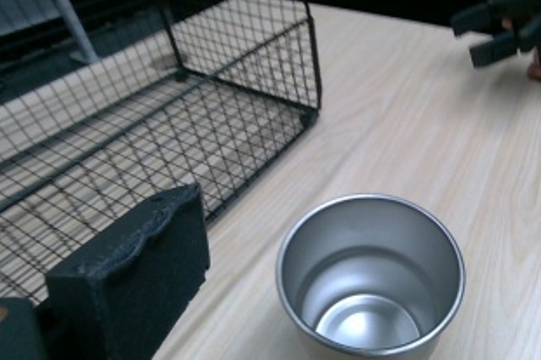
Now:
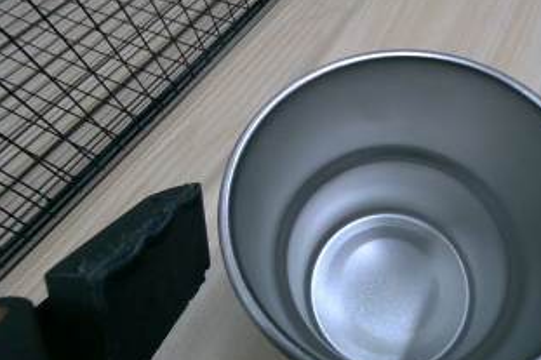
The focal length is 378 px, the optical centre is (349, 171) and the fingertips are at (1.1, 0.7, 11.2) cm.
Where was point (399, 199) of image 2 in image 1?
[373, 283]
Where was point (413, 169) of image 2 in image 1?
[380, 262]
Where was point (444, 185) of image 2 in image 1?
[398, 269]
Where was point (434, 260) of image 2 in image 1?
[397, 324]
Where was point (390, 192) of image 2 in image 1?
[368, 278]
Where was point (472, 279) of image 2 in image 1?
[421, 332]
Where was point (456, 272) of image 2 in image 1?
[411, 330]
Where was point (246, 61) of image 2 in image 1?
[273, 188]
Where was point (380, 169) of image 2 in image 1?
[360, 262]
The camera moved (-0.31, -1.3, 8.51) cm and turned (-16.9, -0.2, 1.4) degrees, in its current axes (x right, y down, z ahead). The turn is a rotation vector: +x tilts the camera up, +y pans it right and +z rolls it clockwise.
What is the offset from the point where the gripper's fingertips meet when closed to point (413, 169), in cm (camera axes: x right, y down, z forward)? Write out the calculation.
In image 1: (380, 262)
Lens distortion: small
Corrected for the turn = (380, 262) rotated by (16.9, 0.2, -1.4) degrees = (381, 148)
Disparity in x = 381 - 413 = -32 px
Pixels from centre = 381 - 349 = 32 px
Depth = (focal length × move right - pixels from centre × move ahead) / disparity = (378 × (-0.31) - 32 × 8.51) / (-32) = (-117.18 - 272.32) / (-32) = -389.5 / (-32) = 12.2 cm
Right of the camera = (x - centre x) × depth / focal length = (413 - 349) × 12.2 / 378 = 2.1 cm
Down from the camera = (y - centre y) × depth / focal length = (169 - 171) × 12.2 / 378 = -0.1 cm
Offset = (right, down, depth) - fingertips = (2.1, -0.1, 12.2) - (1.1, 0.7, 11.2) = (1.0, -0.8, 1.0) cm
Between the fingers? maybe
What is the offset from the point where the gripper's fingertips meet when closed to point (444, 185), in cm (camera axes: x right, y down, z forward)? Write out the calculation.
In image 1: (398, 269)
Lens distortion: small
Corrected for the turn = (398, 269) rotated by (16.9, 0.2, -1.4) degrees = (399, 154)
Disparity in x = 399 - 444 = -45 px
Pixels from centre = 399 - 349 = 50 px
Depth = (focal length × move right - pixels from centre × move ahead) / disparity = (378 × (-0.31) - 50 × 8.51) / (-45) = (-117.18 - 425.5) / (-45) = -542.68 / (-45) = 12.1 cm
Right of the camera = (x - centre x) × depth / focal length = (444 - 349) × 12.1 / 378 = 3.0 cm
Down from the camera = (y - centre y) × depth / focal length = (185 - 171) × 12.1 / 378 = 0.4 cm
Offset = (right, down, depth) - fingertips = (3.0, 0.4, 12.1) - (1.1, 0.7, 11.2) = (1.9, -0.3, 0.9) cm
Between the fingers? maybe
